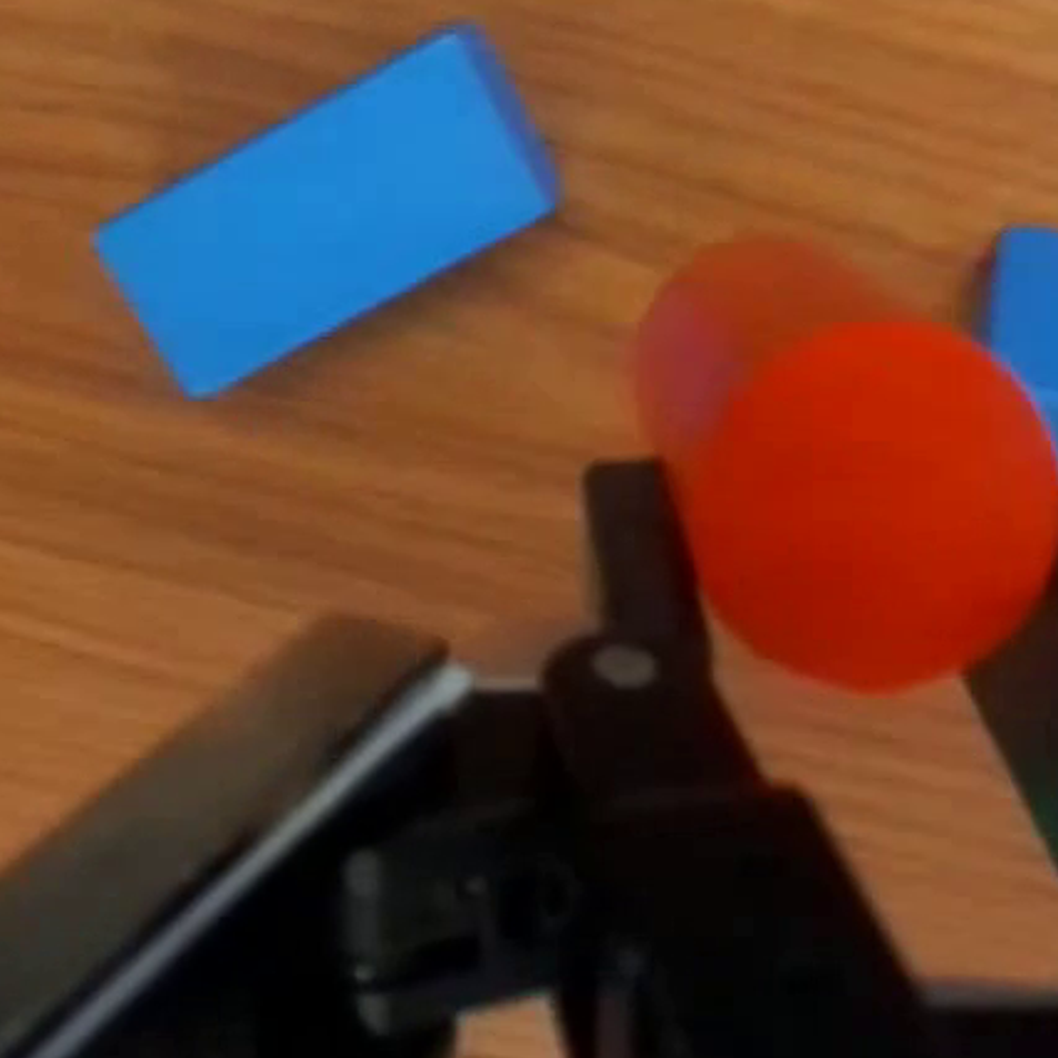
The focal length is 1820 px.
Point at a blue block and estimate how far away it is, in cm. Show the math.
Pixel: (387, 187)
Edge pixels: (140, 318), (521, 107)
Apparent size = √((521 - 140)² + (318 - 107)²) = 436 px
True size ≈ 6.4 cm
Depth = focal length · true size / apparent size = 1820 · 6.4 / 436 = 26.7 cm
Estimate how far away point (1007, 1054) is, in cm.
9.1
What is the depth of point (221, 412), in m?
0.29
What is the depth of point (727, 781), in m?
0.11
